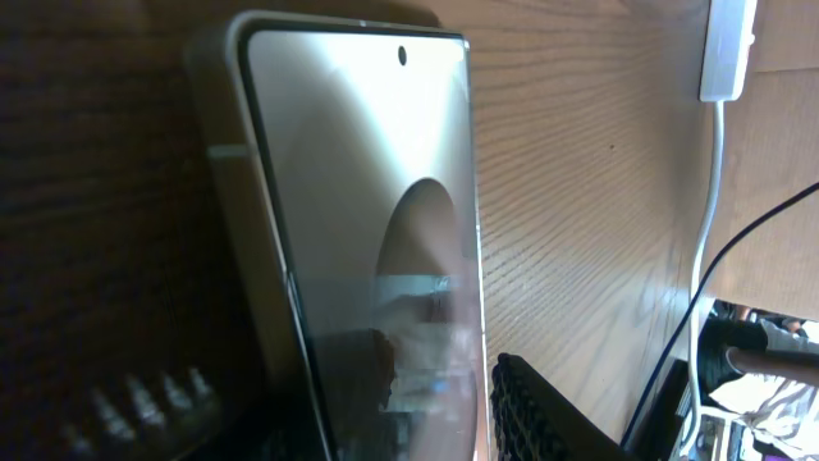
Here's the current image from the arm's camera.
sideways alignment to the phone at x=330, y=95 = left: 0.5in
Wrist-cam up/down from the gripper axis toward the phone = up
